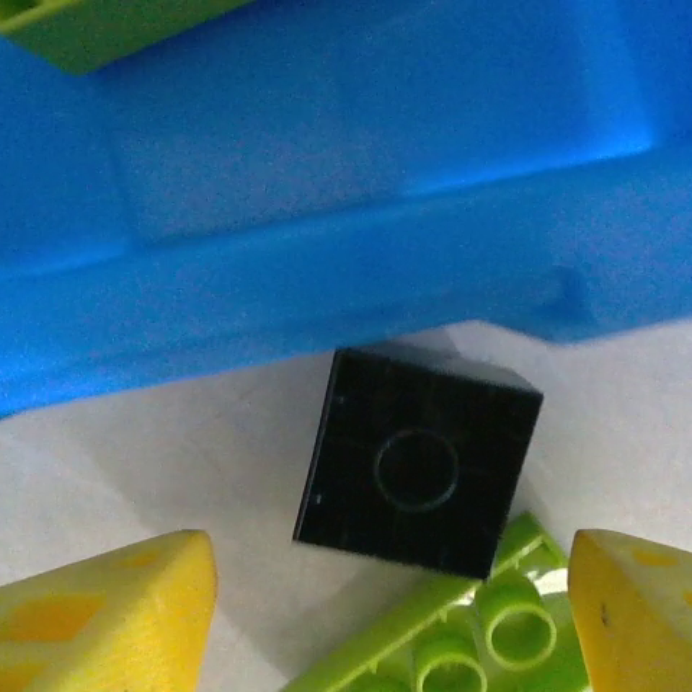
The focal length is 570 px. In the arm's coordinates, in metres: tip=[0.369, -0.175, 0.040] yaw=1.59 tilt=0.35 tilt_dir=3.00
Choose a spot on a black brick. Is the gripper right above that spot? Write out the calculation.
Black brick: at (417, 464)
Spot straight below the gripper: (391, 562)
Offset right in the image ≈ 0.003 m
Offset up in the image ≈ 0.017 m
Image right, in the arm's axes = (cos(yaw), sin(yaw)) = (cos(1.59), sin(1.59)) = (-0.019, 1.000)
Image up, in the arm's axes = (-sin(yaw), cos(yaw)) = (-1.000, -0.019)
Move = offset right × image right + offset up × image up = 0.003 × (-0.019, 1.000) + 0.017 × (-1.000, -0.019) = (-0.017, 0.003) m
New position = tip + move = (0.369, -0.175) + (-0.017, 0.003) = (0.352, -0.172) m
Length of the move = √((-0.017)² + 0.003²) = 0.017 m
Lined up (within 0.02 m)? 0.017 < 0.02, so yes
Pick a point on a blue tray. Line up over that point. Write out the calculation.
Blue tray: at (368, 276)
Spot straight below the gripper: (391, 562)
Offset right in the image ≈ -0.004 m
Offset up in the image ≈ 0.045 m
Image right, in the arm's axes = (cos(yaw), sin(yaw)) = (cos(1.59), sin(1.59)) = (-0.019, 1.000)
Image up, in the arm's axes = (-sin(yaw), cos(yaw)) = (-1.000, -0.019)
Move = offset right × image right + offset up × image up = -0.004 × (-0.019, 1.000) + 0.045 × (-1.000, -0.019) = (-0.045, -0.005) m
New position = tip + move = (0.369, -0.175) + (-0.045, -0.005) = (0.324, -0.180) m
Length of the move = √((-0.045)² + (-0.005)²) = 0.045 m
Lined up to begin with (within 0.02 m)? 0.045 ≥ 0.02, so no
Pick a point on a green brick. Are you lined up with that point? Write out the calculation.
Green brick: at (475, 640)
Spot straight below the gripper: (391, 562)
Offset right in the image ≈ 0.016 m
Offset up in the image ≈ -0.022 m
Image right, in the arm's axes = (cos(yaw), sin(yaw)) = (cos(1.59), sin(1.59)) = (-0.019, 1.000)
Image up, in the arm's axes = (-sin(yaw), cos(yaw)) = (-1.000, -0.019)
Move = offset right × image right + offset up × image up = 0.016 × (-0.019, 1.000) + (-0.022) × (-1.000, -0.019) = (0.022, 0.016) m
New position = tip + move = (0.369, -0.175) + (0.022, 0.016) = (0.391, -0.159) m
Length of the move = √(0.022² + 0.016²) = 0.027 m
Lined up (within 0.02 m)? 0.027 ≥ 0.02, so no
